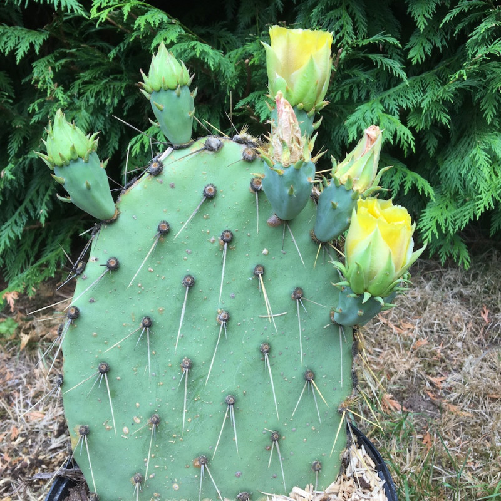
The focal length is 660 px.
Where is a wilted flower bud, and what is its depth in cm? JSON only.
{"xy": [286, 135], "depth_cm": 44.6}
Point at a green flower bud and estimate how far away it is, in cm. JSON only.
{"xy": [66, 143], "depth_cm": 46.9}
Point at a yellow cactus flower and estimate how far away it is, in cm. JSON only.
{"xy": [378, 247], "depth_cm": 43.5}
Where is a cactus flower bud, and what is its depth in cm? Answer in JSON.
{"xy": [288, 163], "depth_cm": 45.2}
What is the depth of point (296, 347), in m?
0.53
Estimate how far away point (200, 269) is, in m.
0.53
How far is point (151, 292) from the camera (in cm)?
52.8
